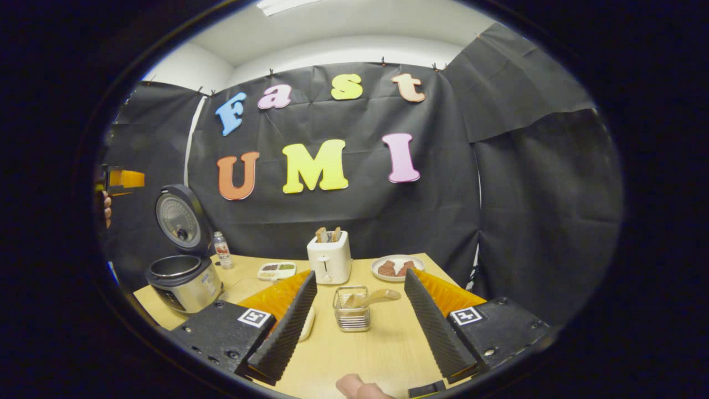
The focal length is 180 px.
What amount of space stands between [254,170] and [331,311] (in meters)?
0.868

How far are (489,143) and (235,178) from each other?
1.399 m

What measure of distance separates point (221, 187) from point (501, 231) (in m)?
1.533

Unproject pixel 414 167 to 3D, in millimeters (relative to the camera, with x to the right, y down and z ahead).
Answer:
(299, -212, 865)

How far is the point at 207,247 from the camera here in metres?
0.367

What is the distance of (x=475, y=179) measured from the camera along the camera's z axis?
2.785ft

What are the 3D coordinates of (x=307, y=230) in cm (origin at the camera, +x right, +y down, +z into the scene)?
(-25.4, 15.9, 87.8)

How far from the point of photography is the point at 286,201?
2.888 ft

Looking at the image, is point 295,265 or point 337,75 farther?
point 337,75

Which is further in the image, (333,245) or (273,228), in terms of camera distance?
(273,228)

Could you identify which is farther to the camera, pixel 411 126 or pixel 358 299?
pixel 411 126

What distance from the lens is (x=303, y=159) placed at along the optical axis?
88.6 centimetres

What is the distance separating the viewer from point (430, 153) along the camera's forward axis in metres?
0.877

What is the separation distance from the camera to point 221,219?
2.648ft

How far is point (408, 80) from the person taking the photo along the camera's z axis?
89.1 cm

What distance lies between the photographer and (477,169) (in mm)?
853

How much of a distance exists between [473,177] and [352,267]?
0.840m

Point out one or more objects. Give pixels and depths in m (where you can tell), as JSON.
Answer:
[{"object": "wooden spoon", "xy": [372, 298]}, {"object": "toaster", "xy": [329, 257], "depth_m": 0.521}, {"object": "wire chopstick holder", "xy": [351, 310]}]
